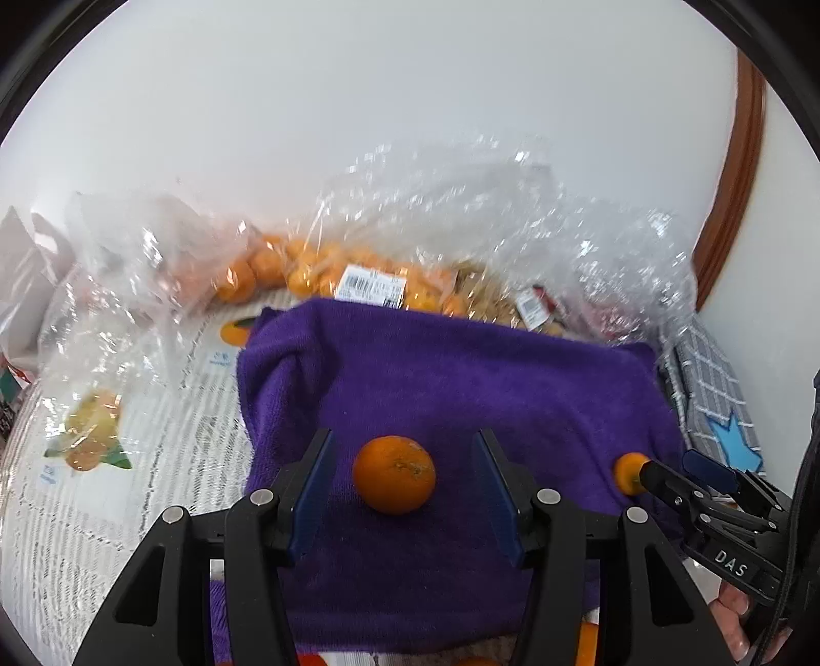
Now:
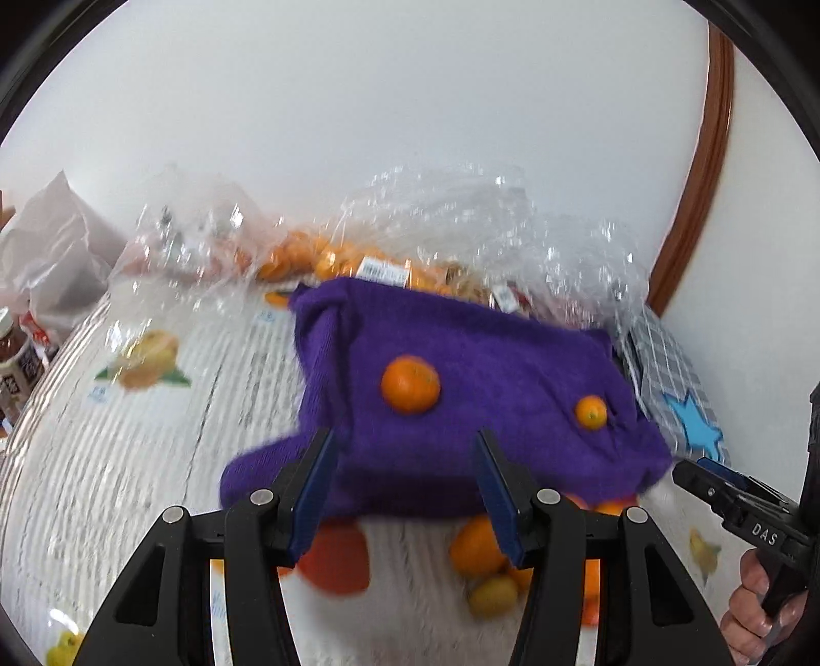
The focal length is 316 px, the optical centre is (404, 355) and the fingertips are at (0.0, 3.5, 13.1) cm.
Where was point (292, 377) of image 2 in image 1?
[243, 453]
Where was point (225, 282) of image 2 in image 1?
[169, 321]
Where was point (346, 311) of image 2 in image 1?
[310, 357]
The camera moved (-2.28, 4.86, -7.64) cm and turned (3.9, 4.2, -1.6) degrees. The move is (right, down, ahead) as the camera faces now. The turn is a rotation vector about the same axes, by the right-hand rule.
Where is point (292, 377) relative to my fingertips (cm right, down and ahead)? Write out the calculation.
Same point in image 1: (243, 453)
Lens distortion: too large to triangulate
Estimated depth: about 22.8 cm
Right of the camera: about -8.5 cm
Down from the camera: about 1.7 cm
Offset = (right, down, depth) - fingertips = (-8.5, 1.7, 22.8) - (0.0, 3.5, 13.1) = (-8.5, -1.8, 9.7) cm
Between the fingers? no
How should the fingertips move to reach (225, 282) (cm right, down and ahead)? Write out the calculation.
Same point in image 1: (169, 321)
Lens distortion: too large to triangulate
Estimated depth: about 25.3 cm
Right of the camera: about -16.6 cm
Down from the camera: about -6.7 cm
Offset = (right, down, depth) - fingertips = (-16.6, -6.7, 25.3) - (0.0, 3.5, 13.1) = (-16.6, -10.2, 12.2) cm
Between the fingers? no
